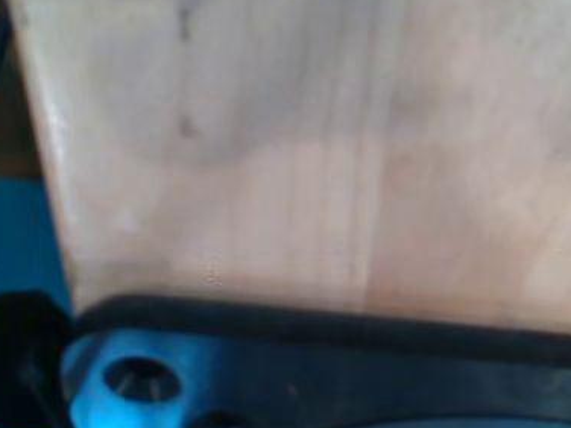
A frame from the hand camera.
> Find the depth of point <184, 368>. Use millimetres. No need to be exact. Return JSON.
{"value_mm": 137}
> Where along the depth axis is point <507, 117>, counting from the camera in millimetres? No need to be exact. Return JSON.
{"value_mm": 107}
> Estimate, in the real 3D scene, the distance from point <517, 37> to point <184, 368>. Use millimetres. No need to be exact. Return JSON.
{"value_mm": 69}
